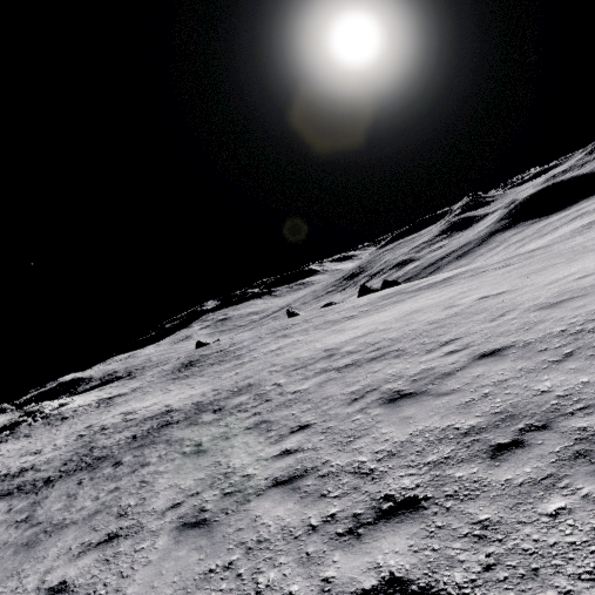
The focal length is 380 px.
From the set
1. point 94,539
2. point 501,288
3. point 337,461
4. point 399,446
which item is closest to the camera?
point 399,446

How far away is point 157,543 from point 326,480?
2923mm

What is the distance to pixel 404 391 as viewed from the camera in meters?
7.38

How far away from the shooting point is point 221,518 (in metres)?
5.78

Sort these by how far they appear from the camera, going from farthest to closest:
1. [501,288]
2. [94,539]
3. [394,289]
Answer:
1. [394,289]
2. [501,288]
3. [94,539]

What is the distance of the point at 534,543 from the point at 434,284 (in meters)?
21.9

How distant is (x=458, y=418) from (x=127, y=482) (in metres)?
8.84

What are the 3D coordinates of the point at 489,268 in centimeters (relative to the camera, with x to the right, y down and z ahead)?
(1038, -159, 2086)

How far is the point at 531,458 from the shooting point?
396 centimetres

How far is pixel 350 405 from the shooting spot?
8089 mm

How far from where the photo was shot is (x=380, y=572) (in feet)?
11.3

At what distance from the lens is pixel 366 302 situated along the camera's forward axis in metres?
29.4

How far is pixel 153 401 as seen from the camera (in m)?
24.9

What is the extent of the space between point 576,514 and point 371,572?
173 cm

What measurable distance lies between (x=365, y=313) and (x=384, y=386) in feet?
49.2

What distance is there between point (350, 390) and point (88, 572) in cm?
596

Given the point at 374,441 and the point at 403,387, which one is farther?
the point at 403,387

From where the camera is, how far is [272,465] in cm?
684

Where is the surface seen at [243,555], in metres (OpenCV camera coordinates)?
(-0.66, 3.08, 4.59)

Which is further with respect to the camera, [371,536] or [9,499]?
[9,499]

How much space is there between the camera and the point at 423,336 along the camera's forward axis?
1115cm

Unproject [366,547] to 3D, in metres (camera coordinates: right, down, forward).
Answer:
(0.66, 2.43, 3.80)

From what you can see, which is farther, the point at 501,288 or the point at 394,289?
the point at 394,289
